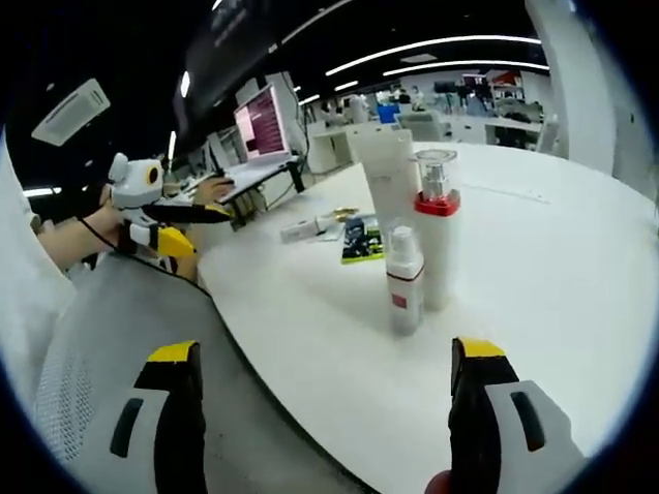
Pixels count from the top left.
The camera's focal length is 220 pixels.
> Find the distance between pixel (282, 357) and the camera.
roughly 23.2 centimetres
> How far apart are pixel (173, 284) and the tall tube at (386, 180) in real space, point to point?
roughly 38.1 centimetres
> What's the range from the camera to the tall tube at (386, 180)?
roughly 20.4 centimetres
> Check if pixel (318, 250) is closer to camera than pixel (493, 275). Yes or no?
no
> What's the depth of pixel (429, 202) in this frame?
roughly 17.1 centimetres
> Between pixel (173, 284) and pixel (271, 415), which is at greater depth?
pixel (173, 284)
